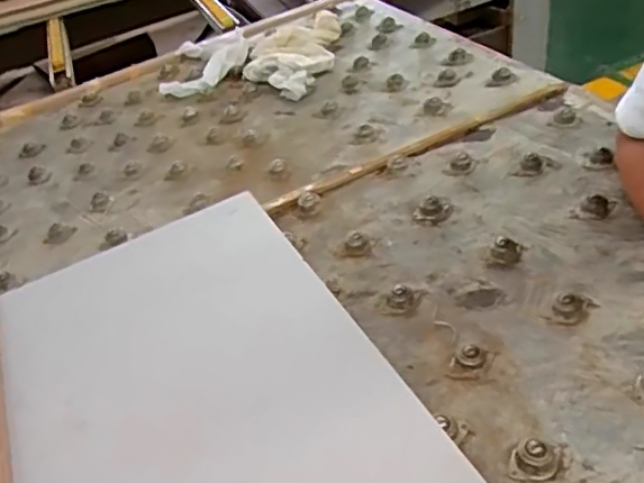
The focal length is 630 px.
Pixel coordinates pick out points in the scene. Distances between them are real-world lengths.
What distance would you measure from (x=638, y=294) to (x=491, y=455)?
219mm

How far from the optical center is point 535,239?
664 mm

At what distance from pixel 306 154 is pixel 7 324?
44.2 centimetres

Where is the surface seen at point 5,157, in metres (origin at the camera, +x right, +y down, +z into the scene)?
(-0.506, -0.134, 0.976)

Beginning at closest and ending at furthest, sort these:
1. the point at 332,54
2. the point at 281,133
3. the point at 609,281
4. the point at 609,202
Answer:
the point at 609,281, the point at 609,202, the point at 281,133, the point at 332,54

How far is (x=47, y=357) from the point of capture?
56.9 cm

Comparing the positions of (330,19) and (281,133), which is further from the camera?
(330,19)

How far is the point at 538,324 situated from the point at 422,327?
10.4 centimetres

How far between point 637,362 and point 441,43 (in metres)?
0.681

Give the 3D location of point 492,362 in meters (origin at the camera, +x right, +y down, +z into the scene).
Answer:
(0.149, 0.105, 0.556)

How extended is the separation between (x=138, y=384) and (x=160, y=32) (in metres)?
2.027

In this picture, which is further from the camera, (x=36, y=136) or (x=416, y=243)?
(x=36, y=136)

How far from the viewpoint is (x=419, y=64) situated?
994mm

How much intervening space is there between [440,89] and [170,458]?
0.662 m

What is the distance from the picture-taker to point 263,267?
616 millimetres

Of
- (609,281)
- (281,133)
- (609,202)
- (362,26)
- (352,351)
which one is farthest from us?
(362,26)

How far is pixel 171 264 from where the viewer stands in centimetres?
63.8

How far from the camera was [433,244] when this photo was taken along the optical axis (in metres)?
0.687

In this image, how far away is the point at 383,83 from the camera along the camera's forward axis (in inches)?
37.81

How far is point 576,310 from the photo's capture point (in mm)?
576

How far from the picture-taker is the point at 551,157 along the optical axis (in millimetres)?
766

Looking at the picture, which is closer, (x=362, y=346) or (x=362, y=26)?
(x=362, y=346)

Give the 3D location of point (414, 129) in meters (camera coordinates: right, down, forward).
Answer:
(0.125, -0.152, 0.863)
